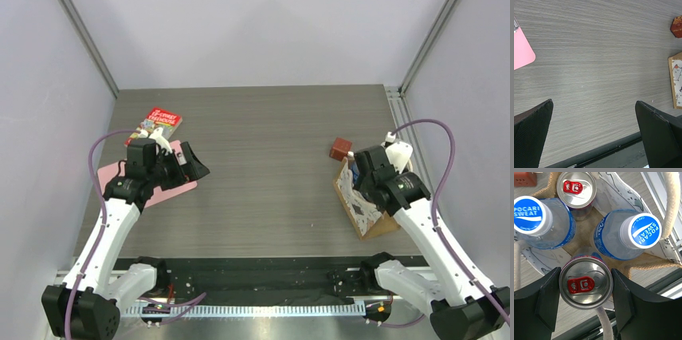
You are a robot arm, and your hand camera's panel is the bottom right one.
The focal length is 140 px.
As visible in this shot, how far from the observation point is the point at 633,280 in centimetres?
33.6

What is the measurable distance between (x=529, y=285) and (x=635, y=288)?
0.072m

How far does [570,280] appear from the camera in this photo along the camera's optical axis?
124 mm

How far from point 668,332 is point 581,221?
0.283 meters

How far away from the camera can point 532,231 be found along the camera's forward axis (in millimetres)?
104

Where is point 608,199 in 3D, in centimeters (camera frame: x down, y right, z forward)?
(-9.2, 1.7, 22.3)

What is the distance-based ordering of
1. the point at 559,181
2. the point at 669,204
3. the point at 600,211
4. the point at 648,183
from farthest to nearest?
the point at 648,183 → the point at 600,211 → the point at 559,181 → the point at 669,204

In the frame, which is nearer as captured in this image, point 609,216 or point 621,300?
point 621,300

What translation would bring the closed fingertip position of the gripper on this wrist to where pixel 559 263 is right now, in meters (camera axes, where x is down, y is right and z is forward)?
(-0.006, -0.051, 0.069)

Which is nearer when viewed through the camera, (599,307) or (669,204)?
(669,204)

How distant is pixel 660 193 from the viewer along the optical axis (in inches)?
13.43

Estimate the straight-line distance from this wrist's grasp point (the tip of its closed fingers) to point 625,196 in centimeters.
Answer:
11.0

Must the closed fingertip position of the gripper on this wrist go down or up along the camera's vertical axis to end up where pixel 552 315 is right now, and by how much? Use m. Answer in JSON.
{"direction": "down", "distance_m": 0.029}

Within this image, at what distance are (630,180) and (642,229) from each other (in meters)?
0.251

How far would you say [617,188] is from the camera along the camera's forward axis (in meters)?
0.174

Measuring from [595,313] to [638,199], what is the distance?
0.273 meters

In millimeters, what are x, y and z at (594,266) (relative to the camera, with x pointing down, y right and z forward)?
(10, -3, 129)

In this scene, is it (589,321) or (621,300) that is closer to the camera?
(621,300)

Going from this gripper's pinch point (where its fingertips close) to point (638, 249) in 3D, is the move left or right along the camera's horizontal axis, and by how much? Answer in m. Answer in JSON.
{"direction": "right", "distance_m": 0.057}

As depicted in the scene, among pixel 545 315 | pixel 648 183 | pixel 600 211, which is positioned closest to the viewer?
pixel 545 315

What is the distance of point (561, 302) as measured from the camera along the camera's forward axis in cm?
32.1

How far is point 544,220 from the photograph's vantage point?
0.104 meters

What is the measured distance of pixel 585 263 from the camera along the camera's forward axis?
128 millimetres

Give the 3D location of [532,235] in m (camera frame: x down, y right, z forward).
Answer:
(-0.017, -0.055, 0.112)

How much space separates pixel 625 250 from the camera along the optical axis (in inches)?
5.95

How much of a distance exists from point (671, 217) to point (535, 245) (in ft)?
0.445
